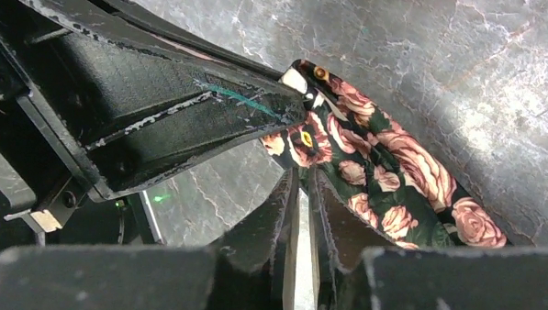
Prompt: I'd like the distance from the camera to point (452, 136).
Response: I'd say 16.8 cm.

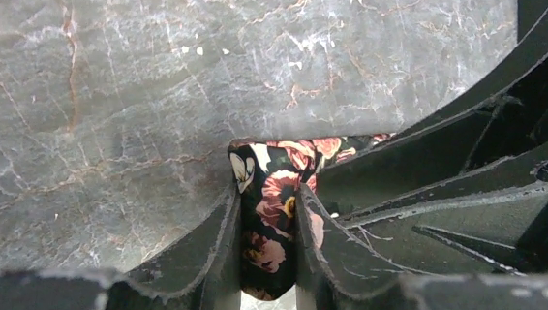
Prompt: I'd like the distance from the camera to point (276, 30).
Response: I'd say 20.6 cm.

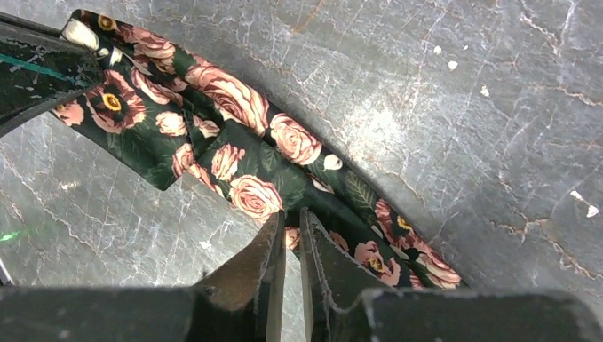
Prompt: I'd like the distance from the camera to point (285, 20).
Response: I'd say 15.5 cm.

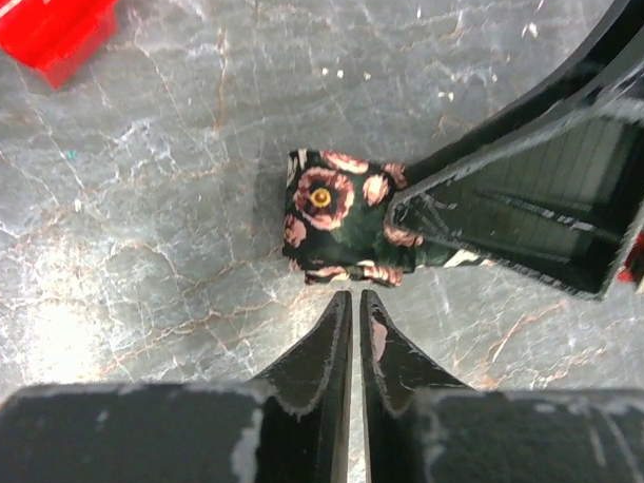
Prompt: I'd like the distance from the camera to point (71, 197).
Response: I'd say 17.4 cm.

